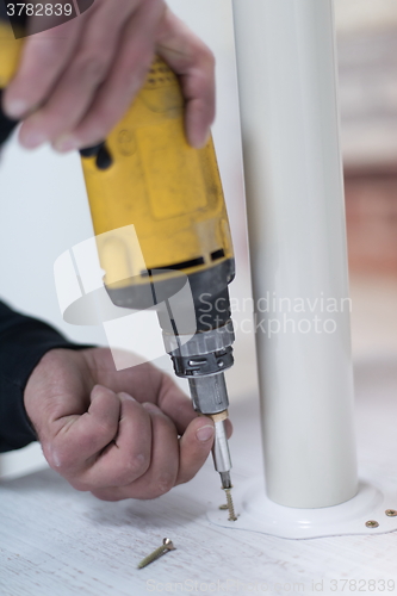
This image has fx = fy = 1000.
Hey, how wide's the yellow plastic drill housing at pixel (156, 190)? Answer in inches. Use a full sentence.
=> Side to side, the width of the yellow plastic drill housing at pixel (156, 190) is about 2.7 inches.
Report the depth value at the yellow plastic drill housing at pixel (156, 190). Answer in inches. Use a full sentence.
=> From where the picture was taken, the yellow plastic drill housing at pixel (156, 190) is about 20.1 inches away.
